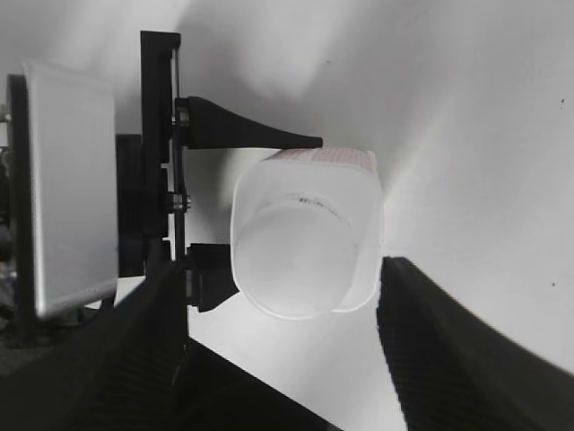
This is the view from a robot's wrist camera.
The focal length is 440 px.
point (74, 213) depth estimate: 0.127 m
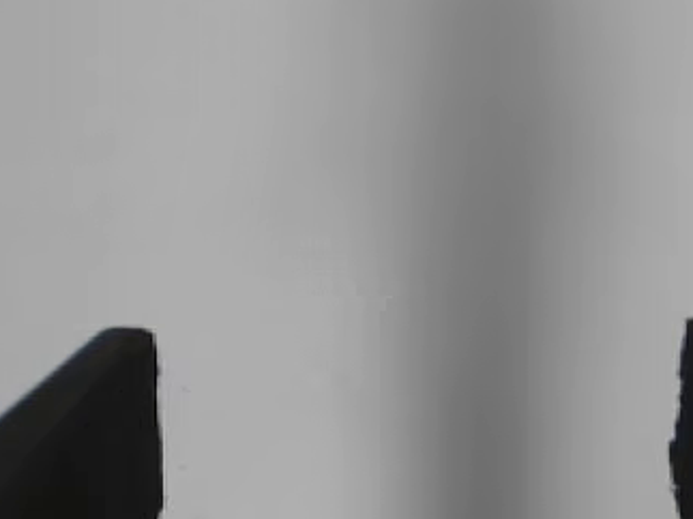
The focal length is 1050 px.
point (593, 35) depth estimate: 0.397 m
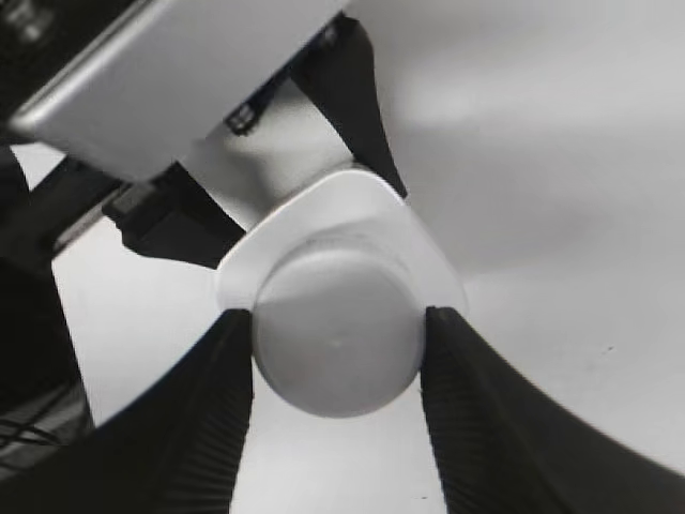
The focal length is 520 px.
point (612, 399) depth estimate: 0.245 m
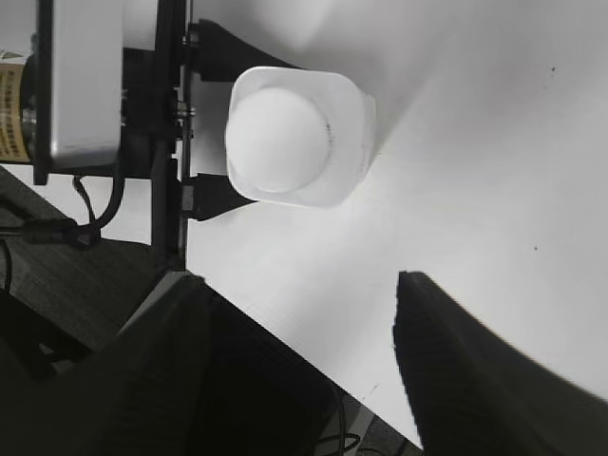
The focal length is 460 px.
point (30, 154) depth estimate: 0.229 m
